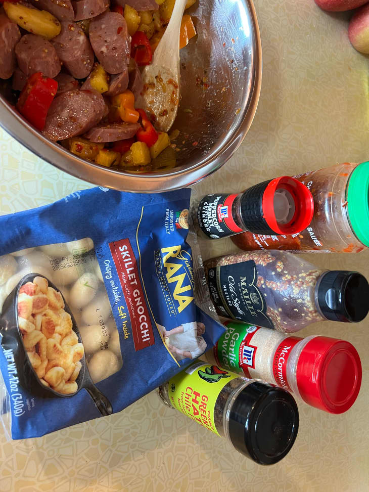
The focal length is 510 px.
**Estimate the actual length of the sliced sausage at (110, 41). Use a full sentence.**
Along its longest axis, the sliced sausage at (110, 41) measures 4.2 cm.

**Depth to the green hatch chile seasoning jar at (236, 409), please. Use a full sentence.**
In camera coordinates, the green hatch chile seasoning jar at (236, 409) has a depth of 31.3 cm.

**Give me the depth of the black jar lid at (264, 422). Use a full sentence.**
From the viewpoint of this photo, the black jar lid at (264, 422) is 30.7 cm away.

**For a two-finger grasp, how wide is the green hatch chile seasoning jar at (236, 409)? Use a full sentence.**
Side to side, the width of the green hatch chile seasoning jar at (236, 409) is about 4.0 cm.

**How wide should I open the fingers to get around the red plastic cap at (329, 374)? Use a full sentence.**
A grasp on the red plastic cap at (329, 374) requires a jaw opening of about 4.9 cm.

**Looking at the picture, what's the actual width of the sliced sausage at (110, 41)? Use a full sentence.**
For the sliced sausage at (110, 41), the width is 2.6 cm.

